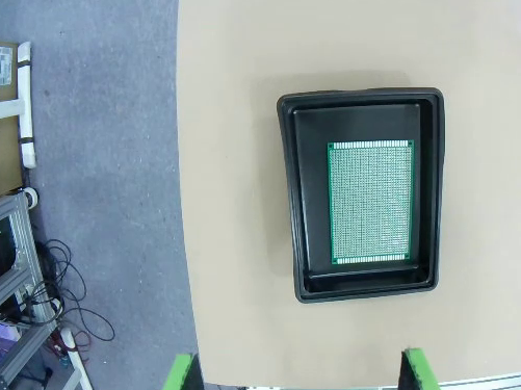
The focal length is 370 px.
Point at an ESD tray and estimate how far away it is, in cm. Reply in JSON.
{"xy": [291, 198], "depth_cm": 31.2}
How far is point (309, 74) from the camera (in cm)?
30.6
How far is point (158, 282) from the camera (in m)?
1.407
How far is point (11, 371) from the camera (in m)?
1.000
